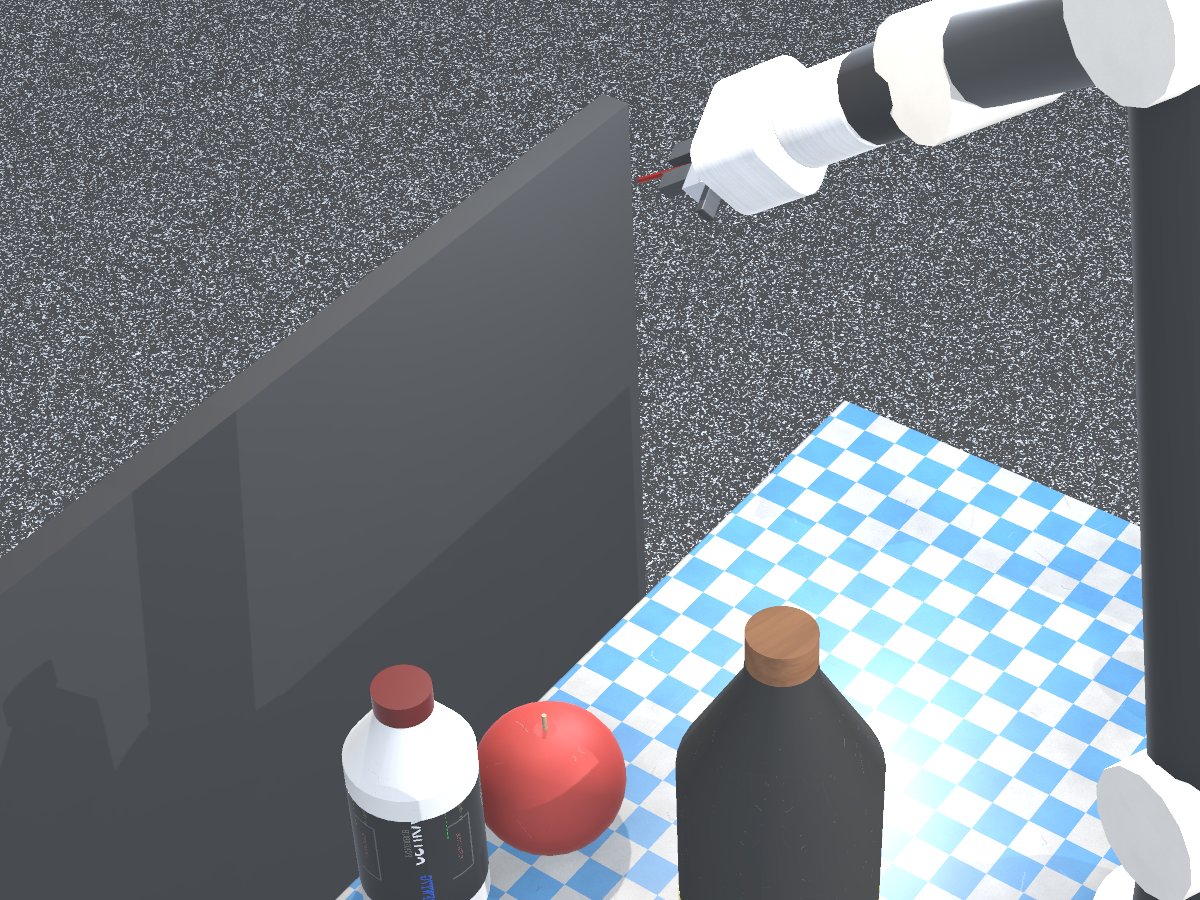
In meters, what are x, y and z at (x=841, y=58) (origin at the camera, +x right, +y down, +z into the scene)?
(0.127, -0.205, 1.346)

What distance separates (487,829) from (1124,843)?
1.125 feet

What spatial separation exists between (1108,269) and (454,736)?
2.076 meters

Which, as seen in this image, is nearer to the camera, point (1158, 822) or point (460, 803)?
point (1158, 822)

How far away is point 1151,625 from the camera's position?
1.131 meters

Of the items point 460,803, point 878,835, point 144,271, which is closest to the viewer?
point 878,835

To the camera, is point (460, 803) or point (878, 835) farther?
point (460, 803)

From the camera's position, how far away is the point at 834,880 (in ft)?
3.486

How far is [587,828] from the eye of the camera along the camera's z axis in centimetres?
130.6

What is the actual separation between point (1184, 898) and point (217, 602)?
0.565 metres

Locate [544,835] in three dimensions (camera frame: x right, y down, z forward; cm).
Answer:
(-2.8, 19.6, 130.2)

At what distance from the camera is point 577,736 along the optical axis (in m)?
1.307

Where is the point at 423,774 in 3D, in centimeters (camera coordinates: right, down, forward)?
(-8.5, 15.6, 123.6)

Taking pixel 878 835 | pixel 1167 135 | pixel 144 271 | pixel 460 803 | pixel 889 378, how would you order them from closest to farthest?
pixel 1167 135 < pixel 878 835 < pixel 460 803 < pixel 889 378 < pixel 144 271

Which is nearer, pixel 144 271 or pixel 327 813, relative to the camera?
pixel 327 813

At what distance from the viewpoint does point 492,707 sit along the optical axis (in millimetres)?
1752

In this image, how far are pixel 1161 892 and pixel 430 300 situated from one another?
56.0 cm

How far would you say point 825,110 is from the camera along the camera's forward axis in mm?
1343

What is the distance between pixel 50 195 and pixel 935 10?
7.502 feet

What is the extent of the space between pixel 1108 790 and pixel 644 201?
2.181m

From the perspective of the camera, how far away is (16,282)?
3.235 m

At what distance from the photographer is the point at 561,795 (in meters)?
1.293

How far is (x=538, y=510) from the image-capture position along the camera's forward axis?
1700mm
